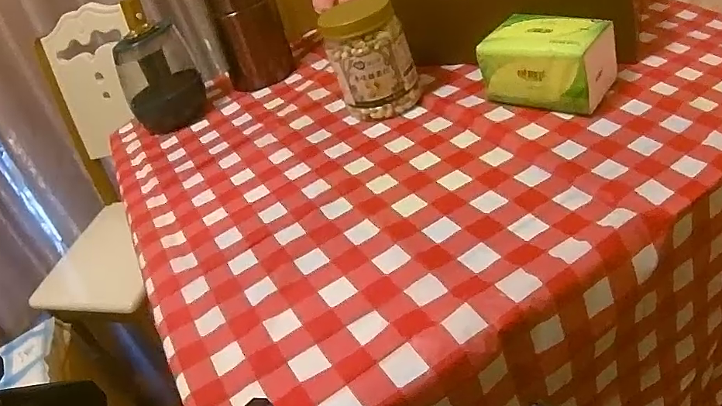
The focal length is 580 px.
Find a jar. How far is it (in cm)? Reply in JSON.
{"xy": [366, 48], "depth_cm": 64.6}
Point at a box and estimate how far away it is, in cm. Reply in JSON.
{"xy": [556, 63], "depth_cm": 56.6}
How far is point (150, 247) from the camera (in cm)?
62.3
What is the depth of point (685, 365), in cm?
59.2
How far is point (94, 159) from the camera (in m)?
1.412
